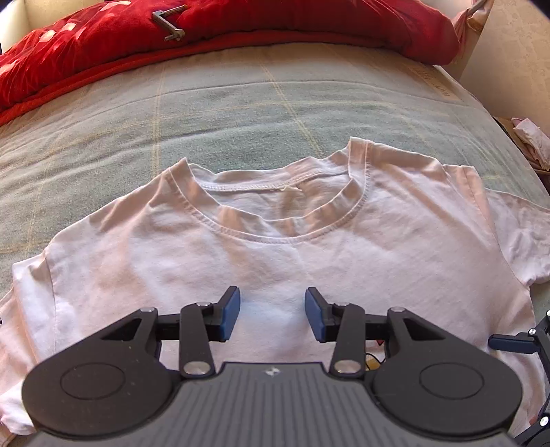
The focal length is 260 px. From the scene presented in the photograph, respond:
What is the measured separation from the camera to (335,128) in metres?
0.269

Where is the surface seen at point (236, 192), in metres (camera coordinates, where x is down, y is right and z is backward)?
(-0.033, -0.029, -0.209)

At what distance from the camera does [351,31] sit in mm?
422

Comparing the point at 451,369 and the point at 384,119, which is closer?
the point at 451,369

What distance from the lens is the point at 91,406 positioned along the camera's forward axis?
0.039 m

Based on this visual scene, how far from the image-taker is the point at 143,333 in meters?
0.074

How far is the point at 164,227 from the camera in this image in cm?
18.6

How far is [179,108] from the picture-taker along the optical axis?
274mm

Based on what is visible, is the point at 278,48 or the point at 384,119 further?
the point at 278,48

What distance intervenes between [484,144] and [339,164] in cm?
35.1

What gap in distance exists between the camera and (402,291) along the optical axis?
17.1cm

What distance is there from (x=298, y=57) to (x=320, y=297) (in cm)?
41.8

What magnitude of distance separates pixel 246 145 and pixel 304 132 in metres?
0.067

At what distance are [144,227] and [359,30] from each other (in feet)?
1.936

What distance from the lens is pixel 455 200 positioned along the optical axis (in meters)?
0.223

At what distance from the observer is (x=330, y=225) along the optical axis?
7.81 inches

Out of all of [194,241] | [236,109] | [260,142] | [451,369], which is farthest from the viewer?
[236,109]

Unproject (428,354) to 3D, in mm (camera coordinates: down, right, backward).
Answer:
(34, 43, -55)

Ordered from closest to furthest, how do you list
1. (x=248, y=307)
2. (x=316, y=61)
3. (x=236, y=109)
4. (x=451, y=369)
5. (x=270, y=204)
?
(x=451, y=369), (x=248, y=307), (x=270, y=204), (x=236, y=109), (x=316, y=61)

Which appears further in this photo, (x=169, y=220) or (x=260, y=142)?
(x=260, y=142)

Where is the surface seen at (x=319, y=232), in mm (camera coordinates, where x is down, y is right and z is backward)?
(1, 36, -195)

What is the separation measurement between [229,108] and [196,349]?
0.279 m

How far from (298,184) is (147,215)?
12.8cm
